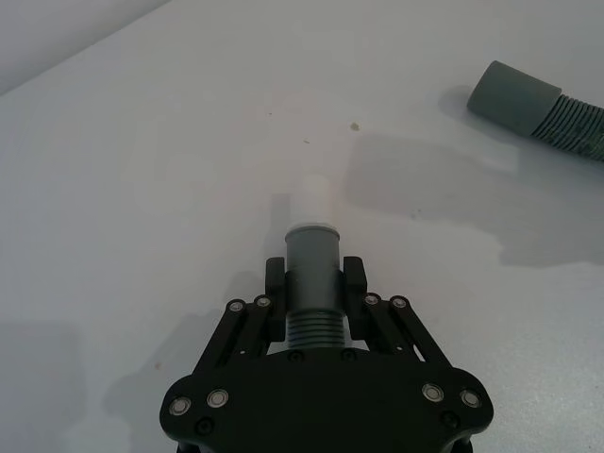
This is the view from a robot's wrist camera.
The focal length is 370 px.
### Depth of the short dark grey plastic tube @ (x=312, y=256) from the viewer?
Estimated at 16 centimetres.

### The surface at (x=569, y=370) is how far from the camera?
Approximately 17 centimetres.

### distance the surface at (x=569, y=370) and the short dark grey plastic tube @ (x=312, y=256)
Straight line: 13 centimetres.

